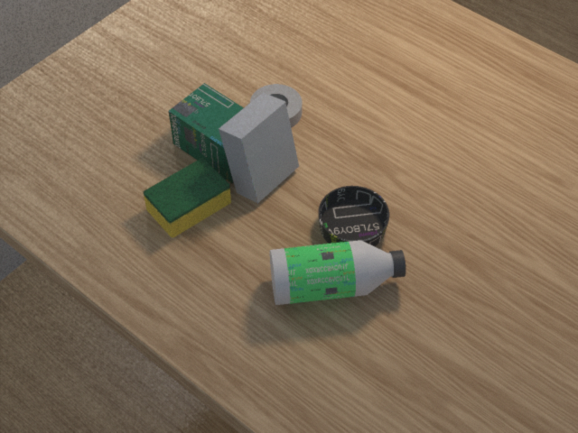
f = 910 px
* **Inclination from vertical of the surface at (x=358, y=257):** 79 deg
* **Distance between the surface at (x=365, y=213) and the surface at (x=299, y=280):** 6.2 in
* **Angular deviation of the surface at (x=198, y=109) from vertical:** 90 deg
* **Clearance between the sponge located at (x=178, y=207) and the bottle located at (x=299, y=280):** 4.2 in
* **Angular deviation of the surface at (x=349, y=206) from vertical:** 90 deg
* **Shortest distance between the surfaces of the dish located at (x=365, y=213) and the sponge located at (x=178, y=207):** 4.2 in
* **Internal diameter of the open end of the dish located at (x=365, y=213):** 3.1 in
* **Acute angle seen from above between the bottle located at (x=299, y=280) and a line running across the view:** 7 deg
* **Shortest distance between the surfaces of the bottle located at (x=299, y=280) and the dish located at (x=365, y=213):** 0.4 in
